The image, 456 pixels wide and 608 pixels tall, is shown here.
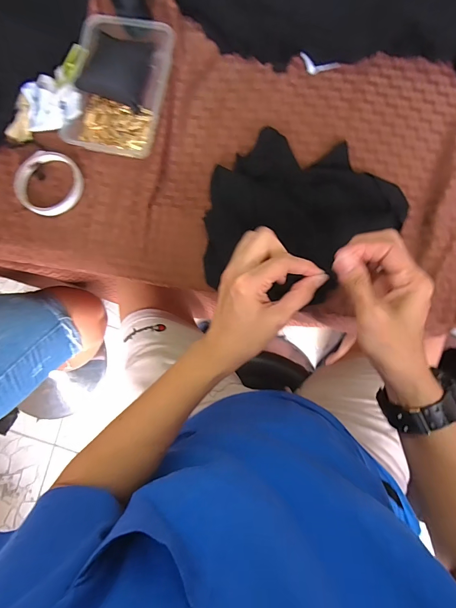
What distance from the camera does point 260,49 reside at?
45.3 cm

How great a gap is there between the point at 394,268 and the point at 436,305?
0.195 meters

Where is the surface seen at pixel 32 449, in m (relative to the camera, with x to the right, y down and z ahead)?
(-0.652, 0.486, 1.133)

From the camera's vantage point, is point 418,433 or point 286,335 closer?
point 418,433

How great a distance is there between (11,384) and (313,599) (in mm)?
605

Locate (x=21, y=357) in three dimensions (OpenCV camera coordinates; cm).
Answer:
(-37.1, 9.6, 61.2)

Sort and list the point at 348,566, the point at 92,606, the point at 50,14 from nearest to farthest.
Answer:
the point at 92,606
the point at 348,566
the point at 50,14

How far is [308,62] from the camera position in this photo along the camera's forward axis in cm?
46.0

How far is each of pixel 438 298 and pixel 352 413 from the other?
8.47 inches

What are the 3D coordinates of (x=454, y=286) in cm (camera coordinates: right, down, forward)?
(28.9, -2.2, 42.8)

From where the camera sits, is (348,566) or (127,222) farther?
(127,222)

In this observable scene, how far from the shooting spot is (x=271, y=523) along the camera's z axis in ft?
0.823

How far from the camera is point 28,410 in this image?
3.630 feet

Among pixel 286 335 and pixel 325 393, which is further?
pixel 286 335

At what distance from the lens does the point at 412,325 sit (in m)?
0.279

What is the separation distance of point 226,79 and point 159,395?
428 millimetres

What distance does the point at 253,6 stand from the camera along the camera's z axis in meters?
0.423

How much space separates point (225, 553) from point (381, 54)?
1.947 ft

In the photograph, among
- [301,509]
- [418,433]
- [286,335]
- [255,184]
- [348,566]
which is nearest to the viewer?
[348,566]

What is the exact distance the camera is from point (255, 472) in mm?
303

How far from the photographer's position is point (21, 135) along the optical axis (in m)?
0.474

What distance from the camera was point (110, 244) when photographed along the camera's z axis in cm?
45.4

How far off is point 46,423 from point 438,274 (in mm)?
1214
